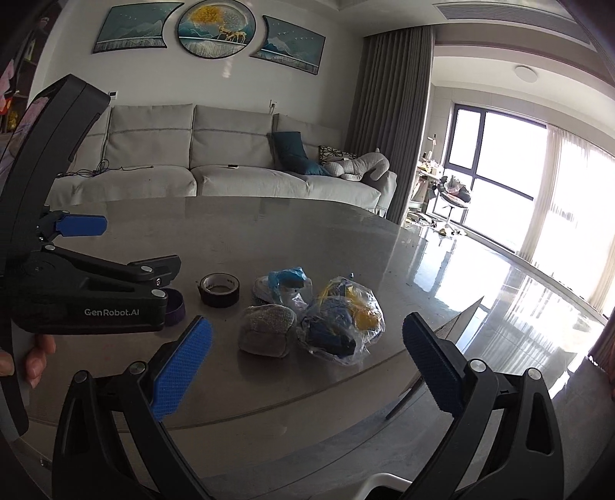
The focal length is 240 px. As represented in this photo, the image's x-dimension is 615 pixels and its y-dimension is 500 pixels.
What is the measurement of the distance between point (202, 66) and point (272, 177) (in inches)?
53.81

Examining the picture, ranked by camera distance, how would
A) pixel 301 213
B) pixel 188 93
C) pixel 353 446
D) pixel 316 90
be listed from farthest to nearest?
pixel 316 90 → pixel 188 93 → pixel 301 213 → pixel 353 446

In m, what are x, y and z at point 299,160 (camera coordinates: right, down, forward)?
(-0.062, -0.737, 1.773)

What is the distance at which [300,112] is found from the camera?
2.130 m

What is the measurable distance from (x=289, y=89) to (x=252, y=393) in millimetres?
2514

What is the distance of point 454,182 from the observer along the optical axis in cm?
280.1

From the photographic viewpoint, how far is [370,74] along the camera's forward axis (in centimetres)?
207.9

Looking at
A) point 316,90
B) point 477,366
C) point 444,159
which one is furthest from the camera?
point 444,159

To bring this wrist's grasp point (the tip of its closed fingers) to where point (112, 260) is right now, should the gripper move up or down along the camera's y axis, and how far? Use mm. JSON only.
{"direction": "up", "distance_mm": 26}

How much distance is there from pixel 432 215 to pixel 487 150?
1.490m

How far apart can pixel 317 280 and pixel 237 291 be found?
125 millimetres

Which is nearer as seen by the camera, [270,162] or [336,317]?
[336,317]

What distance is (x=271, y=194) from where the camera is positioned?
140.0cm

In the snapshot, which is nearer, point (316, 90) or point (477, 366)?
point (477, 366)

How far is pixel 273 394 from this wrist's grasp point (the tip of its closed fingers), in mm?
89

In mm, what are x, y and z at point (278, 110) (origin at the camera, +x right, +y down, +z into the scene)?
(-288, -1398, 2010)

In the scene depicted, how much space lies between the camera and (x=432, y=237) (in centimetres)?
248.3

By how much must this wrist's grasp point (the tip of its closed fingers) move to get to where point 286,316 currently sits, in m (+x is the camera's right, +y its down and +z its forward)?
(-0.018, 0.016, 0.061)

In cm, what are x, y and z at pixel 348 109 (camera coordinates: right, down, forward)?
(48.4, -170.1, 238.7)

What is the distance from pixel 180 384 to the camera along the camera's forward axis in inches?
2.79

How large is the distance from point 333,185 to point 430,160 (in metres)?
2.253

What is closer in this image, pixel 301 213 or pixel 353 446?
pixel 353 446

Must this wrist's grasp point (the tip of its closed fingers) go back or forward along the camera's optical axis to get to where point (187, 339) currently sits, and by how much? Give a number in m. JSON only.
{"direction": "back", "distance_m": 0.046}

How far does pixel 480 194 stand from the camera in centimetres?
288.4

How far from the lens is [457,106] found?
2821 mm

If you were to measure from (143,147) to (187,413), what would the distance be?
181.0 cm

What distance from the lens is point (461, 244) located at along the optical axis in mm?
2524
